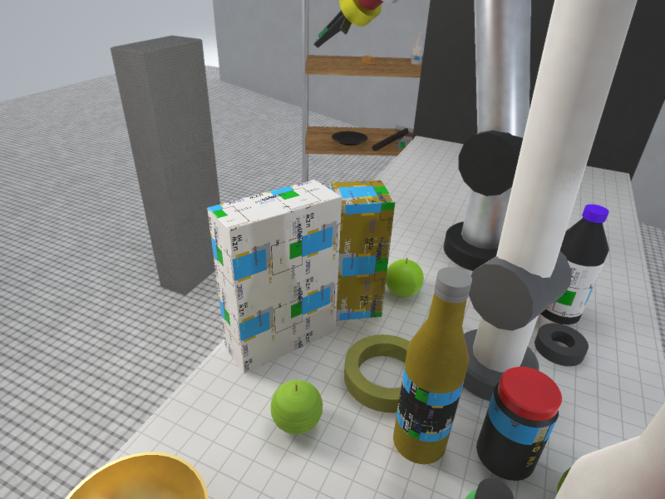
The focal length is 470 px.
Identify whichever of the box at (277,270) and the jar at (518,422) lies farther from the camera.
the box
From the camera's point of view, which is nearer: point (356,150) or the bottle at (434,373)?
the bottle at (434,373)
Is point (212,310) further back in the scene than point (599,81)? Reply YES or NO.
YES
